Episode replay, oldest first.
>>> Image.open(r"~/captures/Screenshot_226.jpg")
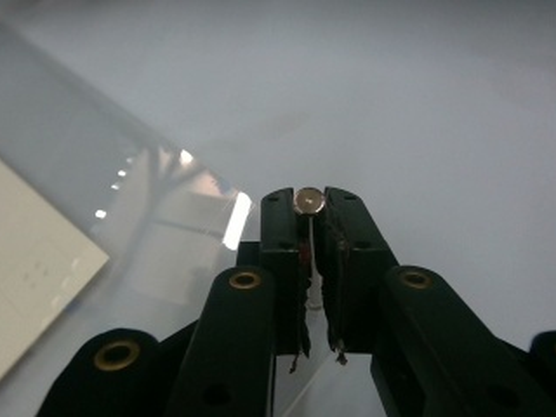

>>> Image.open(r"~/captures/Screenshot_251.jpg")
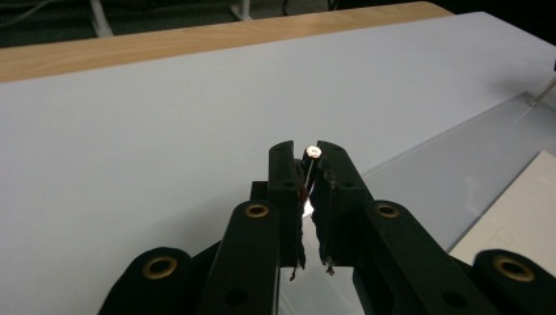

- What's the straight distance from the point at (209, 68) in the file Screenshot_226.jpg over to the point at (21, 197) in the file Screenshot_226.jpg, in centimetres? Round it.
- 12 cm
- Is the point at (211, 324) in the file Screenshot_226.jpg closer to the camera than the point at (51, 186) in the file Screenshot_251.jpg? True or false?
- true
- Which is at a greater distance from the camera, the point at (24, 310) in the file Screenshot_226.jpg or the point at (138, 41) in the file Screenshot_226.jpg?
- the point at (138, 41) in the file Screenshot_226.jpg
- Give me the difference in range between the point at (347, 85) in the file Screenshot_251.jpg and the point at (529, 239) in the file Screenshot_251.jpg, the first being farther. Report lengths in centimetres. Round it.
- 8 cm
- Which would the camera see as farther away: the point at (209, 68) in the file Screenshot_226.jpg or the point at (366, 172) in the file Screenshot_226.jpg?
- the point at (209, 68) in the file Screenshot_226.jpg
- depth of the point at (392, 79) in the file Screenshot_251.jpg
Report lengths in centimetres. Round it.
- 28 cm
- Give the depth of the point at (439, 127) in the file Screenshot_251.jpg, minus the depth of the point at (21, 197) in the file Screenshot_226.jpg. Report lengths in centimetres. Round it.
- 5 cm
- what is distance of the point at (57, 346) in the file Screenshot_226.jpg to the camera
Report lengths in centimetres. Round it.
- 15 cm
